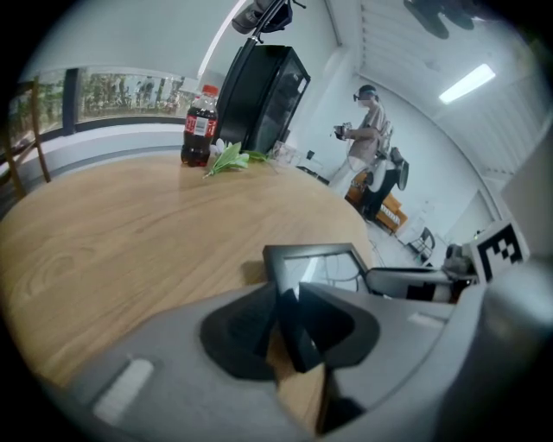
What is the distance between the camera and point (315, 144)? In inches, please. Just the number. Answer: 98.0
Taking 20in as the threshold, is point (370, 143) beyond it from the camera? True or false? Answer: True.
Is point (256, 136) less than 50in away from where the picture was taken? True or false? Answer: True.
